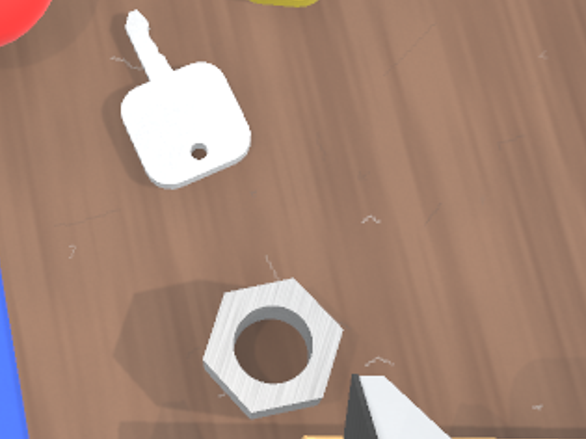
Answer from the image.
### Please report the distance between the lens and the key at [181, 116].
0.235 meters.

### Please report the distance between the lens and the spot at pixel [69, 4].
0.245 meters.

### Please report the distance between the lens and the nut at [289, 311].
0.214 meters.

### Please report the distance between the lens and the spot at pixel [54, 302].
0.223 meters.

